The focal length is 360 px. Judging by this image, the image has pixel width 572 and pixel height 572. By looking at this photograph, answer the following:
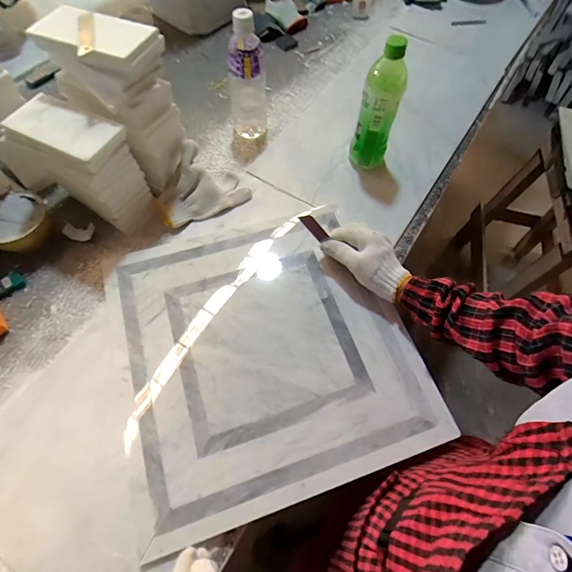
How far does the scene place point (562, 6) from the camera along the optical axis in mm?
1321

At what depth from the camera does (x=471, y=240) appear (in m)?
1.554

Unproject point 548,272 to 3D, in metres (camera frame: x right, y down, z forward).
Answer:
(0.696, -0.037, 0.957)

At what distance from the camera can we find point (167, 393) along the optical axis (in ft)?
1.521

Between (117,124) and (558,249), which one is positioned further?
(558,249)

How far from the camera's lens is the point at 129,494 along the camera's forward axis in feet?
1.353

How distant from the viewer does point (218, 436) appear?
1.450 feet

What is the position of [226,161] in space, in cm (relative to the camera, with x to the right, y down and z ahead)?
(-11.4, -23.9, 69.5)

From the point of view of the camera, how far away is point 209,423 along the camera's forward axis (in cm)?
44.8

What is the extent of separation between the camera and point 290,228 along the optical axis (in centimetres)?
57.6

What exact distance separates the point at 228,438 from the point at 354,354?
197 mm

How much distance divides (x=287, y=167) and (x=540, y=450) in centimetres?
58.0

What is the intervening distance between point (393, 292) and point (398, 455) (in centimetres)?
20.6

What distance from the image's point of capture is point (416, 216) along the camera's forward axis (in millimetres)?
632

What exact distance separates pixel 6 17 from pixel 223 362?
3.410 ft

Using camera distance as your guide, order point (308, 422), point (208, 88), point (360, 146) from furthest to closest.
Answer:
point (208, 88)
point (360, 146)
point (308, 422)

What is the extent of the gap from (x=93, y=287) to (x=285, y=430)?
1.183 ft

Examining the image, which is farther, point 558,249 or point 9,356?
point 558,249

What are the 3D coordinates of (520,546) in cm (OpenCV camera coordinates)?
(12.1, 13.5, 18.7)

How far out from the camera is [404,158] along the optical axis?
703mm

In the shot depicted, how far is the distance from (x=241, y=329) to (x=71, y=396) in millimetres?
235

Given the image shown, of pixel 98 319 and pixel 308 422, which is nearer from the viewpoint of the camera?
pixel 308 422

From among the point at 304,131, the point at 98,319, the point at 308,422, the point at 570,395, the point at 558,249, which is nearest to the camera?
the point at 570,395
